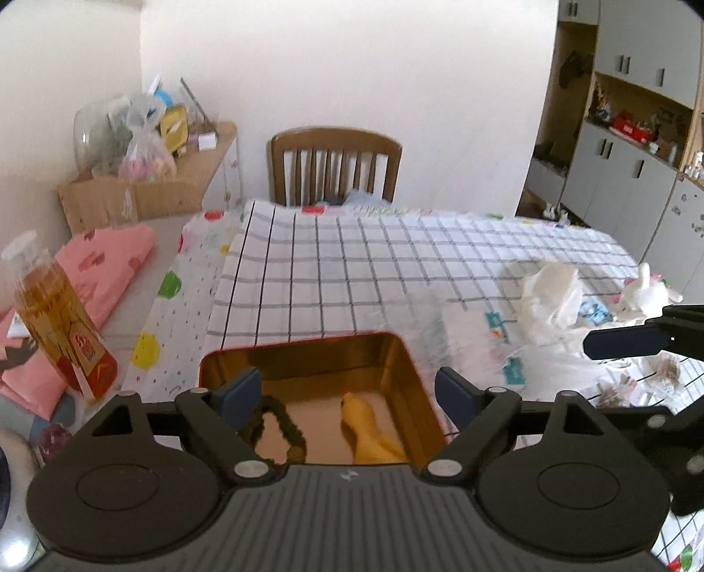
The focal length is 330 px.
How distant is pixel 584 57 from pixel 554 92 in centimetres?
52.7

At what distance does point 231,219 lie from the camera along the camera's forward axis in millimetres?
559

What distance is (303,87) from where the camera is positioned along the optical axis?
3.181ft

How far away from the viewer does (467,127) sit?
1.15 metres

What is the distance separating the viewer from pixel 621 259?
585mm

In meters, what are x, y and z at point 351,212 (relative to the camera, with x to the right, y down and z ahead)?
(0.005, -0.151, 0.599)

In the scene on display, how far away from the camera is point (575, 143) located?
2.17 m

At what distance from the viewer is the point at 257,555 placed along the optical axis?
0.117 feet

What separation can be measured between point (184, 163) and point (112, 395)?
2.177 feet

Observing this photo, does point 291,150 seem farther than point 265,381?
Yes

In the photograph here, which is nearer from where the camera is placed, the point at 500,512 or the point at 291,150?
the point at 500,512

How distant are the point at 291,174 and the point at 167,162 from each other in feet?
1.91

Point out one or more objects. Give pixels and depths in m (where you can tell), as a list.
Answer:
- grid tablecloth (352,264): 0.479 m
- dark braided ring (282,425)
- white plush toy (645,293)

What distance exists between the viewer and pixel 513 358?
33.1 centimetres

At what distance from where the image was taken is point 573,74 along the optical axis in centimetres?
199.3

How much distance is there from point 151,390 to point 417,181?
1241 mm

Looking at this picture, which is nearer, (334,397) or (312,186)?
(334,397)

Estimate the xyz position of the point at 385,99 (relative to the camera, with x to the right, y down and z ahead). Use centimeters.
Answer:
(13.3, -70.4, 104.2)
